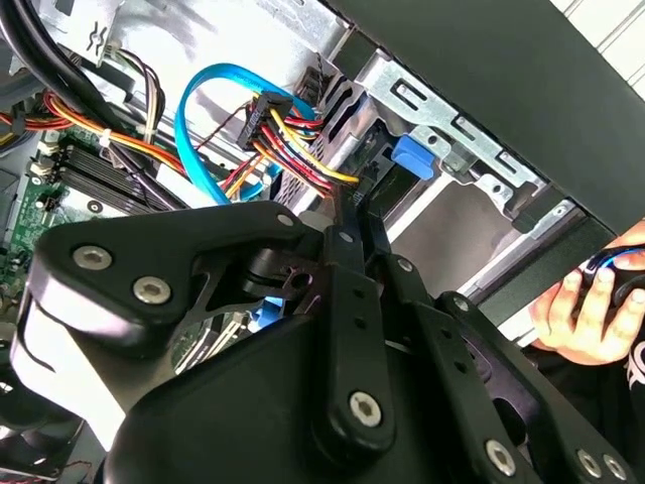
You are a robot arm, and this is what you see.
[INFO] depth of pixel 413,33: 112 mm
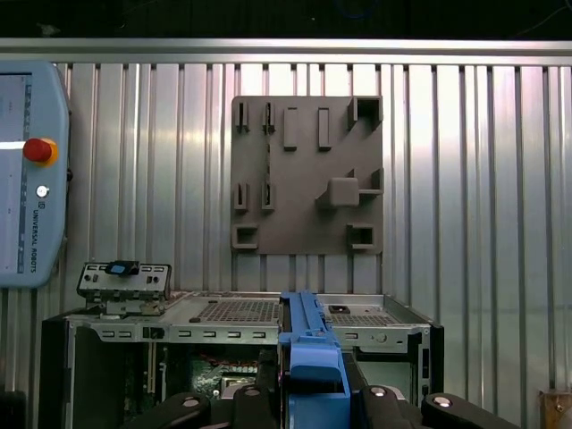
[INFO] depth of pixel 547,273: 489 mm
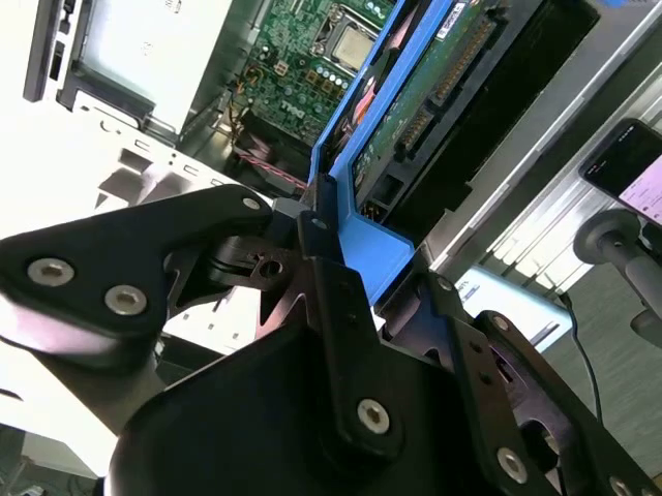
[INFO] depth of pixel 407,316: 128 mm
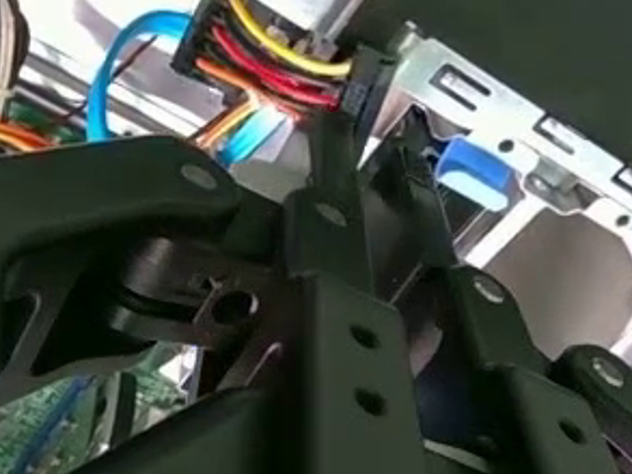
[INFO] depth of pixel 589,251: 259 mm
